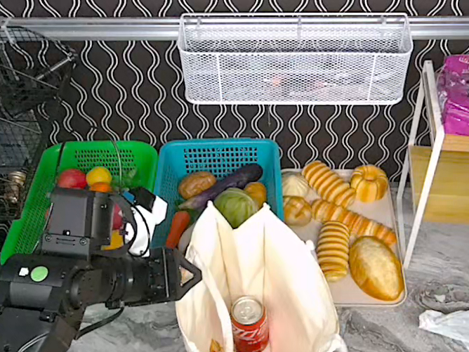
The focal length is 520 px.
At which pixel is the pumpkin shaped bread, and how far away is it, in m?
(370, 183), 1.172 m
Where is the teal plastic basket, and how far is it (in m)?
(176, 158), 1.173 m
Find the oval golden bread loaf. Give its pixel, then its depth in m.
(374, 265), 1.020 m
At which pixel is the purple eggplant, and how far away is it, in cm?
(250, 173), 117.5 cm
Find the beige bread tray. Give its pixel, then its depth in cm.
(348, 216), 112.8 cm
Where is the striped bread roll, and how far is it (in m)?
(333, 239), 1.090 m
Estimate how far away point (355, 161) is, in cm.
122.9
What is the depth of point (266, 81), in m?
0.979
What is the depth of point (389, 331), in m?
0.993
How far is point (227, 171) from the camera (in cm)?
121.6
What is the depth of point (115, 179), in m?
1.207
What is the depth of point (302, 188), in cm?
118.0
